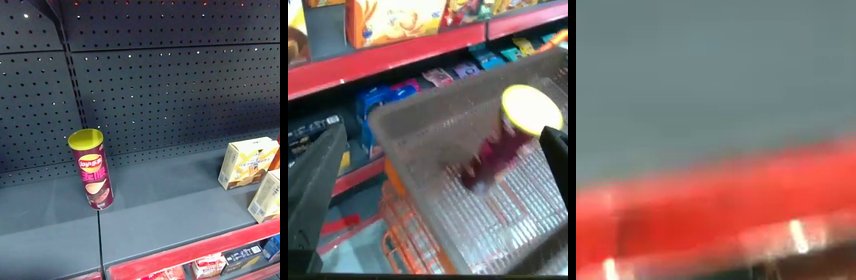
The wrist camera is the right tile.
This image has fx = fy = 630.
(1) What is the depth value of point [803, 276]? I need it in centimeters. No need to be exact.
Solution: 47
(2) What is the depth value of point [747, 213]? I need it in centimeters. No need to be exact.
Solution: 25
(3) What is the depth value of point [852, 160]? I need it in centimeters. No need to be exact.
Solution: 25
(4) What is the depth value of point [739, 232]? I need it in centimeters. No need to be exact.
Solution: 26
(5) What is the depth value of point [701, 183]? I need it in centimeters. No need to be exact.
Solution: 24
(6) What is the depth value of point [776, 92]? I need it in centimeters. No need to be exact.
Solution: 26
